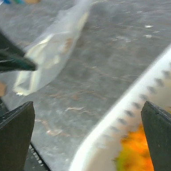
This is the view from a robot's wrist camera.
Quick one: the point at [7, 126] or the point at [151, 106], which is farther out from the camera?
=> The point at [151, 106].
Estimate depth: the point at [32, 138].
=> 41.6 centimeters.
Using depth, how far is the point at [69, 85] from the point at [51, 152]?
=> 14.4 centimeters.
